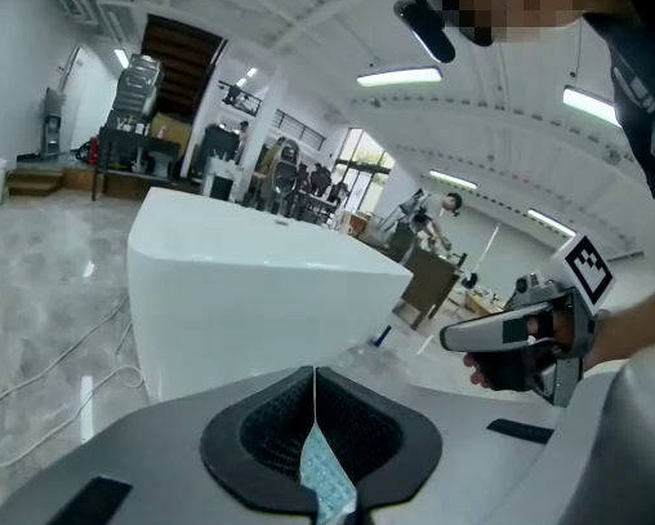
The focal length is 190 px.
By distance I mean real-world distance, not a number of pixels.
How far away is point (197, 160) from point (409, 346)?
12.047 feet

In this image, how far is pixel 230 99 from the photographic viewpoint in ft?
18.459

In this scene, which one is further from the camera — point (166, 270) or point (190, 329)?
point (190, 329)

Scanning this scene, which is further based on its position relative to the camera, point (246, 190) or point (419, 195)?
point (246, 190)

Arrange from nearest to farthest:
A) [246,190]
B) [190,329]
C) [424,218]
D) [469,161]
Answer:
[190,329] < [424,218] < [246,190] < [469,161]

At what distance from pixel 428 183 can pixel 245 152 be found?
5024 mm

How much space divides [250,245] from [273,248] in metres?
0.081

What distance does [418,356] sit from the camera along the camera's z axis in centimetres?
144.1

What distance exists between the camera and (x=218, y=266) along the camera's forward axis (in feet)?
1.245

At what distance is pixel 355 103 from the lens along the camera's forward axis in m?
3.232

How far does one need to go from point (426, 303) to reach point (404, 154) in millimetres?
4259

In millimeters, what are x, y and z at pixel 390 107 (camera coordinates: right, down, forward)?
(1066, -2554, 2705)

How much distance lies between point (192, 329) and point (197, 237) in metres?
0.232

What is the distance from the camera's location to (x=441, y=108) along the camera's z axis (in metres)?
2.158

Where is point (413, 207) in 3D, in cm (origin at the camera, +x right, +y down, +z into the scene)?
(104.3, -67.6, 225.1)

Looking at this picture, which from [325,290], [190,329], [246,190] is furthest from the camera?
[246,190]

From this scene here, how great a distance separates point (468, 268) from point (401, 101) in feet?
15.248

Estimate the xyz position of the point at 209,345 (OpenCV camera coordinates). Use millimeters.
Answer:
(-325, 229, 456)

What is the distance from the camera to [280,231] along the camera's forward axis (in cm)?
84.1

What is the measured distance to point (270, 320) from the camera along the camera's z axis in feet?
1.861

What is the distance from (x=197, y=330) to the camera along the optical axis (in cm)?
41.2

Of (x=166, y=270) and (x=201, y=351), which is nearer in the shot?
(x=166, y=270)

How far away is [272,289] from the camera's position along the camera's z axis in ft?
1.687
